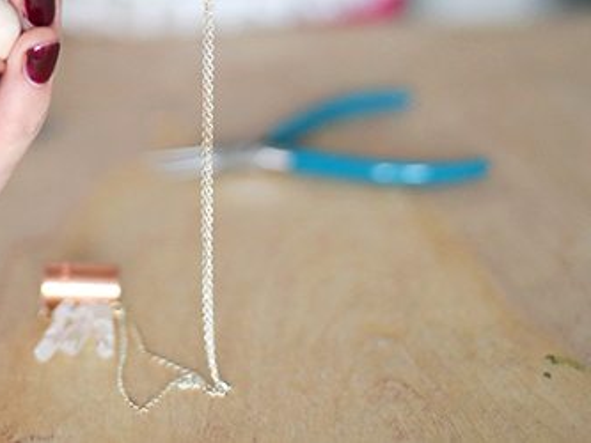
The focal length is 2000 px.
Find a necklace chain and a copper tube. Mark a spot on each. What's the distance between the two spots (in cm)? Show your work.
Necklace chain: pixel (208, 181), depth: about 63.8 cm
Copper tube: pixel (78, 282), depth: about 62.9 cm
Offset in the image plane: about 5.2 cm
Depth offset = 63.8 - 62.9 = 0.9 cm
Total distance = sqrt(offset in the image plane^2 + depth offset^2) = sqrt(5.2^2 + 0.9^2) = 5.3 cm
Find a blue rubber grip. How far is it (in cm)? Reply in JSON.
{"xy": [386, 169], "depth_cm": 70.1}
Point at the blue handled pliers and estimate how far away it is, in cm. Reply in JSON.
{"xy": [329, 163], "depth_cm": 70.6}
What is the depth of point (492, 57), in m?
0.803
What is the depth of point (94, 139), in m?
0.743
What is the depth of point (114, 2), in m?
0.885
